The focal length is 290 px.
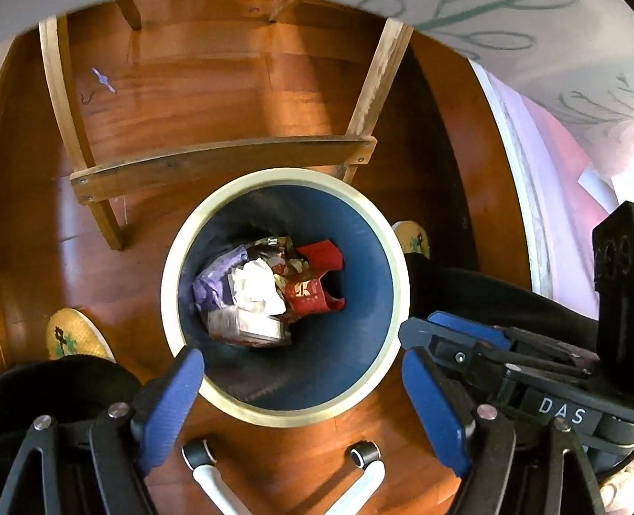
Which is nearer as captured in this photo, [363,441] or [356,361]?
[356,361]

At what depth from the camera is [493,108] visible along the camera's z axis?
0.378 m

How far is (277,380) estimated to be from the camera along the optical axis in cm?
33.9

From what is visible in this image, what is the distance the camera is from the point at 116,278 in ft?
1.302

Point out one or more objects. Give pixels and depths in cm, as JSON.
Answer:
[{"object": "blue bin", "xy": [363, 237], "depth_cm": 32.7}, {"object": "milk carton", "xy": [248, 328], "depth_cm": 37.0}, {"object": "crumpled tissue", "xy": [257, 285], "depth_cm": 38.6}]

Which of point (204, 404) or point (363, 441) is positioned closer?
point (204, 404)

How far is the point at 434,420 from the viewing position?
0.268 feet

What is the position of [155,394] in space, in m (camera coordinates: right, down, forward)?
(-0.051, 0.043, 0.076)

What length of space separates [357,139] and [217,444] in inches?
21.98

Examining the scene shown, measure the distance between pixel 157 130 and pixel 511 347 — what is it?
0.576m

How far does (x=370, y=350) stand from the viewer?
1.009 feet

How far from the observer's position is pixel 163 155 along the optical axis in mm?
293

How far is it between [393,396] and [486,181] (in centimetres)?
47.3

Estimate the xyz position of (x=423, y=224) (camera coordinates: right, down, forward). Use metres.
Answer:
(0.245, -0.076, 0.647)

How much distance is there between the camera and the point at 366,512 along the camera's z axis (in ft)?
1.758

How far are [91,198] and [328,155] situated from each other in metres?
0.323

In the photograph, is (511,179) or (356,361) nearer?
(356,361)

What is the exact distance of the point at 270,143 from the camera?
0.346 m
